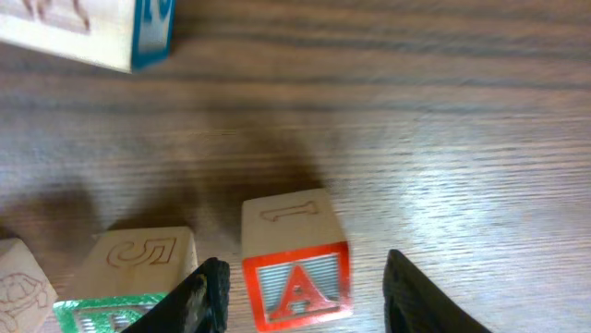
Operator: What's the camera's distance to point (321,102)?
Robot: 0.095 m.
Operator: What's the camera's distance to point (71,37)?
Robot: 0.053 m.
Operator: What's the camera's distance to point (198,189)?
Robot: 0.101 m.
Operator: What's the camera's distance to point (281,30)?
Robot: 0.085 m.
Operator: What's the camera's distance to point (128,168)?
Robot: 0.095 m.
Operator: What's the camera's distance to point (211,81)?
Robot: 0.088 m.
